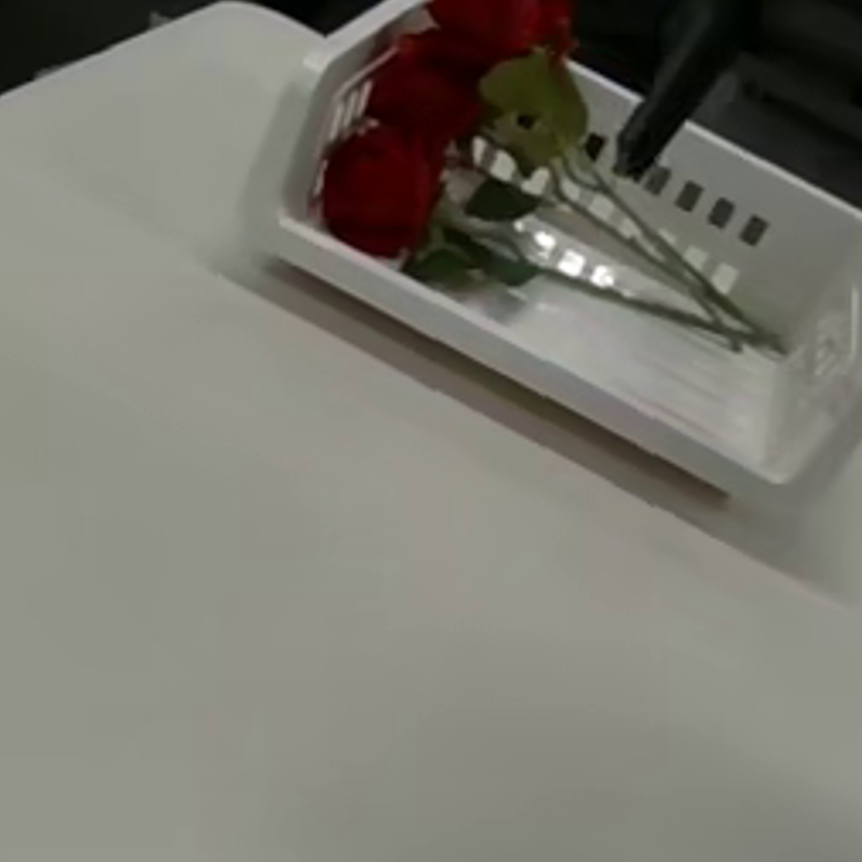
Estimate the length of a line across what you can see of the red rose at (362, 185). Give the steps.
Real span ≈ 6.6 cm
Opposite edges: (325, 175), (430, 205)
Span in pixels = √((430 − 325)² + (205 − 175)²) = 109 px
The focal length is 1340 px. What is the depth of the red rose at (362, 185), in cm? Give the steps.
Depth = focal length × real span / span in pixels = 1340 × 6.6 / 109 = 81.1 cm
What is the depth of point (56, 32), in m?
2.603
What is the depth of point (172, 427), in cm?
63.1
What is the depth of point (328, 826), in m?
0.487
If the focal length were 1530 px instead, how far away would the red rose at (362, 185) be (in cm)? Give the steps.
Depth = focal length × real span / span in pixels = 1530 × 6.6 / 109 = 92.6 cm
